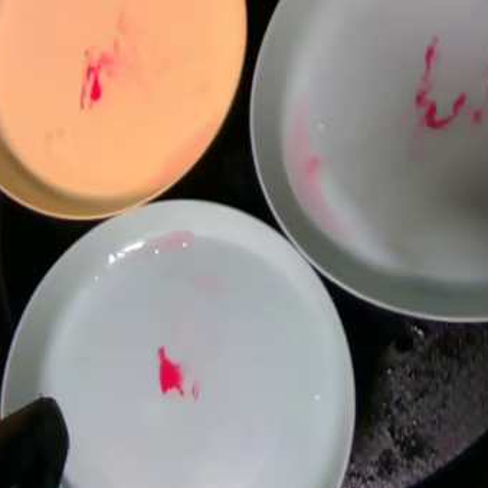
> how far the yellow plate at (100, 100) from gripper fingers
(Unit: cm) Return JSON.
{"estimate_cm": 23}
